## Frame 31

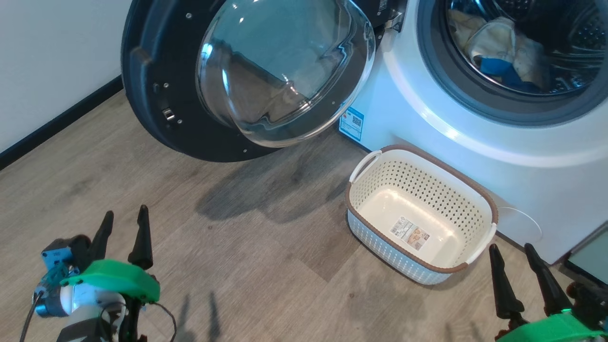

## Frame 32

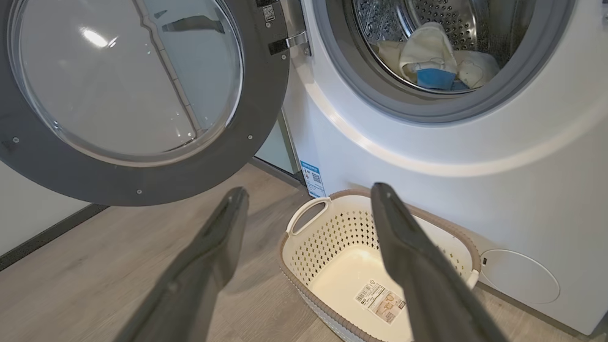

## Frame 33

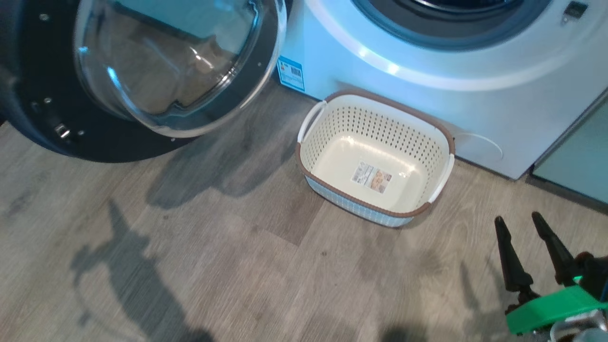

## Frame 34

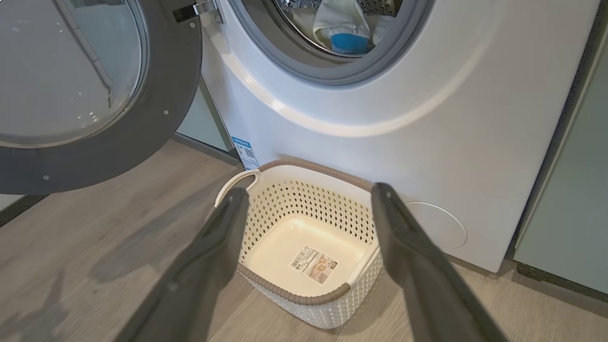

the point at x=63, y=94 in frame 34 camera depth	40.7 cm
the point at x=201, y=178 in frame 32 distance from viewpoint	51.4 cm
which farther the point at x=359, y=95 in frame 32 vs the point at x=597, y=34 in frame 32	the point at x=359, y=95 in frame 32
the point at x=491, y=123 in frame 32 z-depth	35.2 cm
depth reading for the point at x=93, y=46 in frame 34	40.4 cm
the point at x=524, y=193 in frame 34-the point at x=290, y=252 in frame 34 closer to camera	the point at x=524, y=193 in frame 34
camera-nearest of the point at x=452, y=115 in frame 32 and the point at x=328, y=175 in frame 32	the point at x=452, y=115 in frame 32
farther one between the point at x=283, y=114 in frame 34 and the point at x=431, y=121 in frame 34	the point at x=283, y=114 in frame 34
